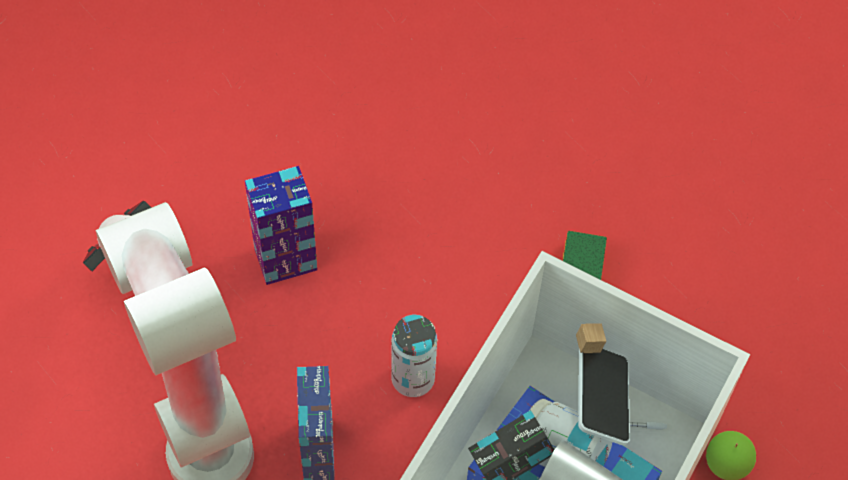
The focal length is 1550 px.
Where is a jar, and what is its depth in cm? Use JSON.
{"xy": [413, 355], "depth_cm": 206.3}
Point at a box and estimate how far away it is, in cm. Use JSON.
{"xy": [282, 224], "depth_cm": 213.4}
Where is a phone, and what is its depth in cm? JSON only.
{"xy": [604, 396], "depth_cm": 201.4}
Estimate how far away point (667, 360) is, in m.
2.08
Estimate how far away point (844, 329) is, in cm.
224.8
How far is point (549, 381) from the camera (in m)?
2.19
